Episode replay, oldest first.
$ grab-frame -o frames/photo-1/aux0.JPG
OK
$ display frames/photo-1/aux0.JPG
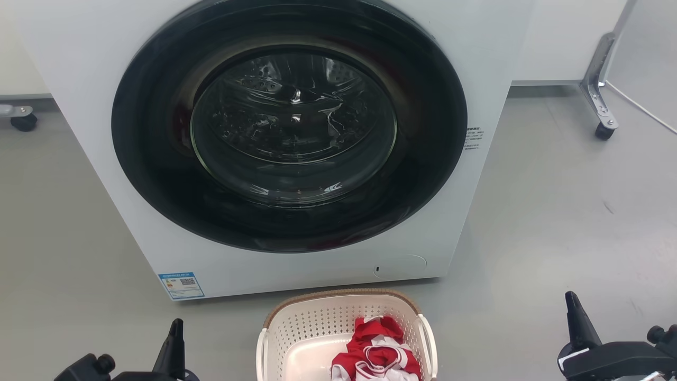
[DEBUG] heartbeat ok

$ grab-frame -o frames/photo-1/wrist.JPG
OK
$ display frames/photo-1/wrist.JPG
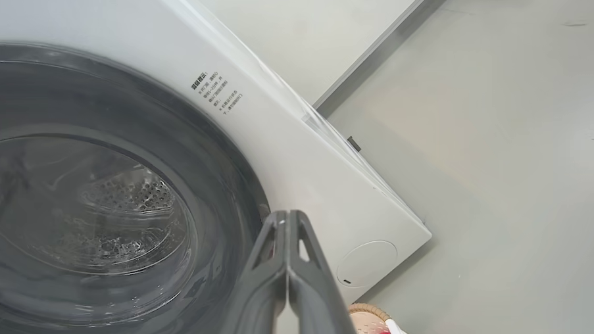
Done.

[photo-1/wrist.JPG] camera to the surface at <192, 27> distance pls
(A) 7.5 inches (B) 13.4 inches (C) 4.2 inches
(B)
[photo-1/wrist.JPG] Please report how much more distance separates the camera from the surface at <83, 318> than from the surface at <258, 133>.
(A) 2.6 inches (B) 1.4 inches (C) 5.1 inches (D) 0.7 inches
(A)
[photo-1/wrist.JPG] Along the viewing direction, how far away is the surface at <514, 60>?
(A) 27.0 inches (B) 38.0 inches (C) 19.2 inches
(A)
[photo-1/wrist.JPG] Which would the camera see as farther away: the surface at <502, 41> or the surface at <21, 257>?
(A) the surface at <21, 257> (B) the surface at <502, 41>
(B)
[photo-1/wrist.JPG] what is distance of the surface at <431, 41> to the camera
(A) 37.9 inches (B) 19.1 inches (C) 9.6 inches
(A)
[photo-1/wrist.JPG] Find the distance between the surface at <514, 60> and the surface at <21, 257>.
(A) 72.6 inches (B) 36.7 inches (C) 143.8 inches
(B)
